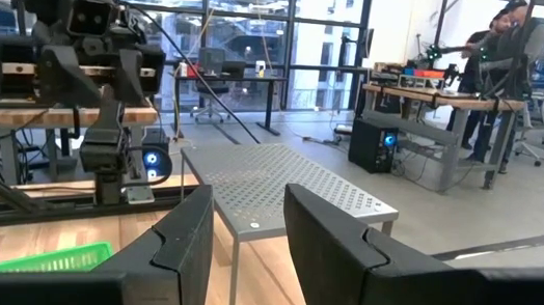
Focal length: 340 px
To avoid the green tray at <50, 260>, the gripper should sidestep right.
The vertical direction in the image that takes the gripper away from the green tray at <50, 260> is up.
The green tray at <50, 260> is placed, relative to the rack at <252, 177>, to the left in this shot.
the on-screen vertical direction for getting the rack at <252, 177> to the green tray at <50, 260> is down
